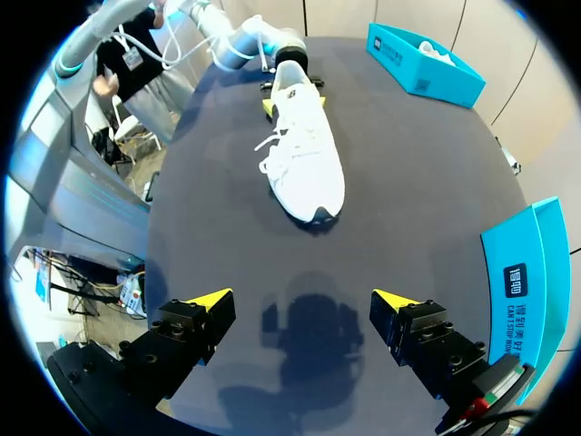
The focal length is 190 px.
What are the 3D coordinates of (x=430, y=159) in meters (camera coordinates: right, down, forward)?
(0.255, -0.128, 0.305)

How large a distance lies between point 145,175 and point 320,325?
200.6 centimetres

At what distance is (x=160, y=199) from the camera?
0.310m

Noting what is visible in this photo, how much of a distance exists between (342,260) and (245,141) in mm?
281

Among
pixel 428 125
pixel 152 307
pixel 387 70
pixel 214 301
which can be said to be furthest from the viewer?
pixel 387 70

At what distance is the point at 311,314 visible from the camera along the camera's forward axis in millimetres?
234

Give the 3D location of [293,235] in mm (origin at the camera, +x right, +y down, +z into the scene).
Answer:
(-14, 17, 272)

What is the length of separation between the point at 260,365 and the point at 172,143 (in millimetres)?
502

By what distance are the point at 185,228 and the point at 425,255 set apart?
0.395 metres

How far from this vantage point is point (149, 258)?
0.270 m

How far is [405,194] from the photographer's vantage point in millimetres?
283

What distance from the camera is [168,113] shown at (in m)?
0.863

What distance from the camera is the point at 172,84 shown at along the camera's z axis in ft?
2.419

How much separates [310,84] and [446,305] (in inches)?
17.00

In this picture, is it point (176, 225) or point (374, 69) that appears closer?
point (176, 225)

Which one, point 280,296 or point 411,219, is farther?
point 411,219

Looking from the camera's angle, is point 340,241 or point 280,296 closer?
point 280,296

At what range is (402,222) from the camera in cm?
26.8

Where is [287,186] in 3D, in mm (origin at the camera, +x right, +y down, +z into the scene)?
(-20, -46, 235)

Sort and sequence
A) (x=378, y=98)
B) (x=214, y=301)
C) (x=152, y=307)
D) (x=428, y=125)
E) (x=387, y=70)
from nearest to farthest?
(x=214, y=301) < (x=152, y=307) < (x=428, y=125) < (x=378, y=98) < (x=387, y=70)

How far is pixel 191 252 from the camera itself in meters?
0.271

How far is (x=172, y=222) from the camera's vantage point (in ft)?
0.955

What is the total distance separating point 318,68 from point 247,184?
44.0 centimetres
